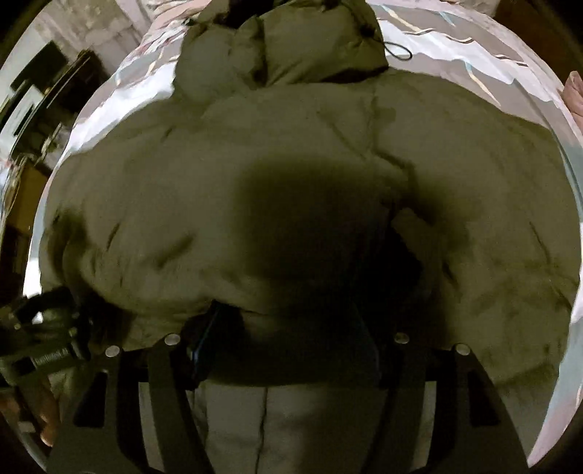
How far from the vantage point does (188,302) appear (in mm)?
106

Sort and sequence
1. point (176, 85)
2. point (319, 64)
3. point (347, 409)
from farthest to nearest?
point (176, 85) → point (319, 64) → point (347, 409)

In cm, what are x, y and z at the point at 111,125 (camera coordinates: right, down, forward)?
(-32.6, -20.9, 27.8)

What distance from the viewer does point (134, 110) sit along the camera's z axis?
0.266m

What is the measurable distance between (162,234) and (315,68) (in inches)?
6.94

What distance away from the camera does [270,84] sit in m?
0.160

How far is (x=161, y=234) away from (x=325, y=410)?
139 millimetres

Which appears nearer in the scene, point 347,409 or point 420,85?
point 347,409

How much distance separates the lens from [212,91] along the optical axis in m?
0.175

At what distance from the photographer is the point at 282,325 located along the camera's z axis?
118 mm

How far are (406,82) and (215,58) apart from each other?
187mm

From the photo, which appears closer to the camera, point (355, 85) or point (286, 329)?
point (286, 329)

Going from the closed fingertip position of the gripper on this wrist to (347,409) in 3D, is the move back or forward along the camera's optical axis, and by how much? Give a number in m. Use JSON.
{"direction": "back", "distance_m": 0.026}

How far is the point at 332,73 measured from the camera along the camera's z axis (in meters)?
0.159

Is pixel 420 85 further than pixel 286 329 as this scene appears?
Yes

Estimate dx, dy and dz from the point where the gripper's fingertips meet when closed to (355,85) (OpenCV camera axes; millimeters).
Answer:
(61, -177, 36)

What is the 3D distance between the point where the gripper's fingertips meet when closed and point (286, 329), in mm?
18

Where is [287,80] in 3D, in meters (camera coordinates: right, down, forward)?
(-0.001, -0.135, 0.158)

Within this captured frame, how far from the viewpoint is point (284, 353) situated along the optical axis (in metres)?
0.114

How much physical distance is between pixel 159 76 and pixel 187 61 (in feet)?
0.718

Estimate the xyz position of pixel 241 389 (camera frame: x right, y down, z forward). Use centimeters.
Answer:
(-3.0, 9.6, 11.7)

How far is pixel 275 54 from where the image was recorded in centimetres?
14.2

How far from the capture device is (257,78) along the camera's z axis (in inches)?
6.09

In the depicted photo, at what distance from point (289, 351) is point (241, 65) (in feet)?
0.721

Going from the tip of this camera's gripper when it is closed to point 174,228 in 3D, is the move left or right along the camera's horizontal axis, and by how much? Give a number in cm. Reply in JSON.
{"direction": "left", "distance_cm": 6.0}

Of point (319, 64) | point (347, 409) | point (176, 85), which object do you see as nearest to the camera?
point (347, 409)
